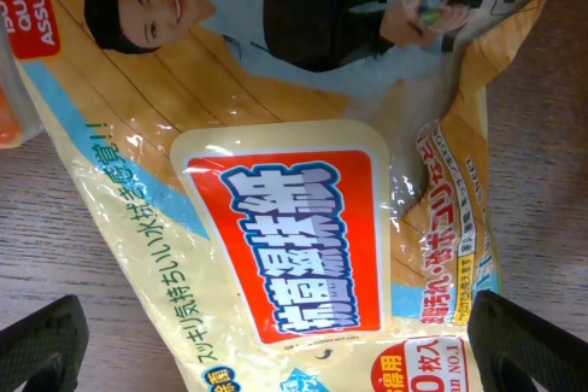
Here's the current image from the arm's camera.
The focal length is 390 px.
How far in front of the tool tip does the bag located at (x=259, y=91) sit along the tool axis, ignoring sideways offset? 0.8 centimeters
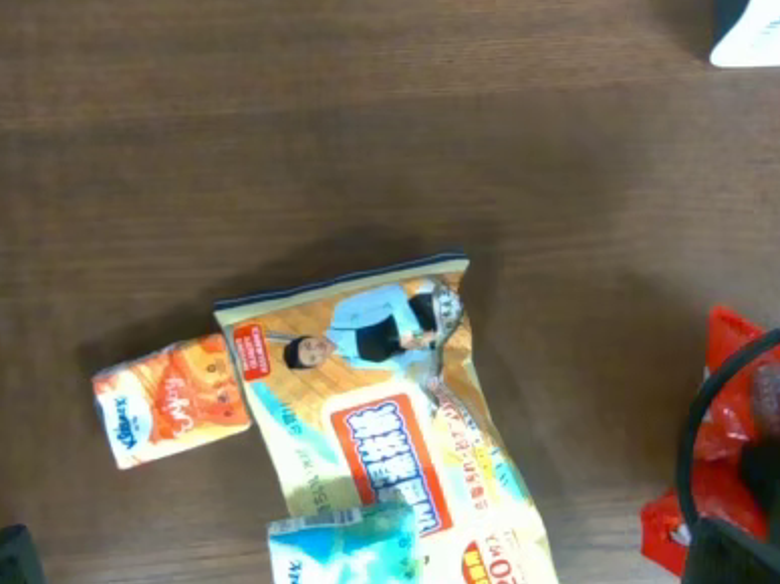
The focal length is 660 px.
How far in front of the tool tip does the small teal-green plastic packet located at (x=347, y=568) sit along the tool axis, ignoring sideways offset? 16.2 centimeters
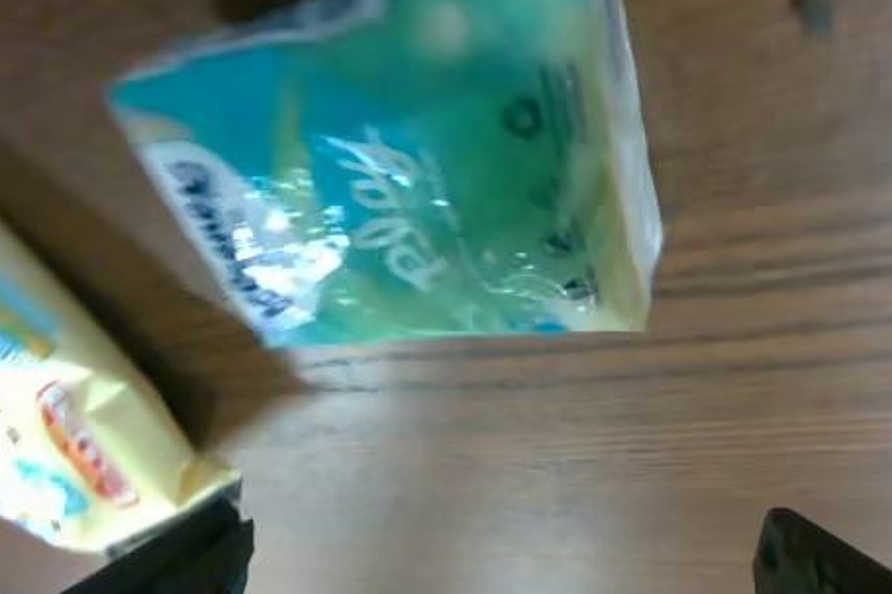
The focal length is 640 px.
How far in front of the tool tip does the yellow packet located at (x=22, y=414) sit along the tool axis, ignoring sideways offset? 7.5 centimeters
